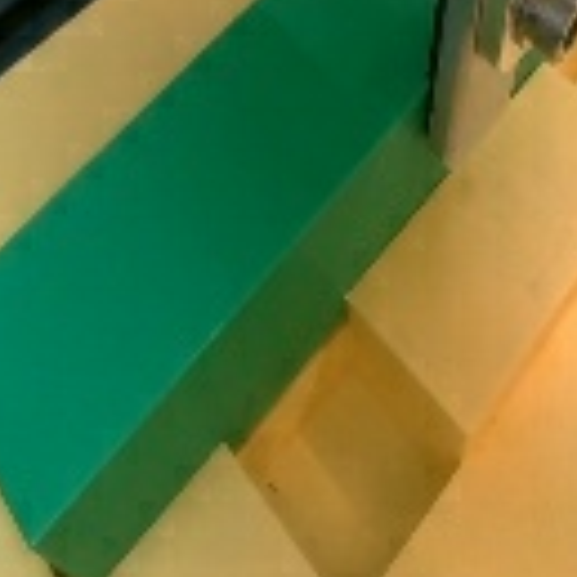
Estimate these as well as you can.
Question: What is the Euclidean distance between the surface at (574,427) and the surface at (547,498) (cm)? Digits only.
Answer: 1.3

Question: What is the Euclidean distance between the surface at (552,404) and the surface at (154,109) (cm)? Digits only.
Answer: 9.1

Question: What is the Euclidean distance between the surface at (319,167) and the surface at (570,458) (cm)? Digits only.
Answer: 6.8

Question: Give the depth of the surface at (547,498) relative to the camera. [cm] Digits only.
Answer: 13.7

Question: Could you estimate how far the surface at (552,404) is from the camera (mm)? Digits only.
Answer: 143

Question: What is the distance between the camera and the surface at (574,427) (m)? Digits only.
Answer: 0.141

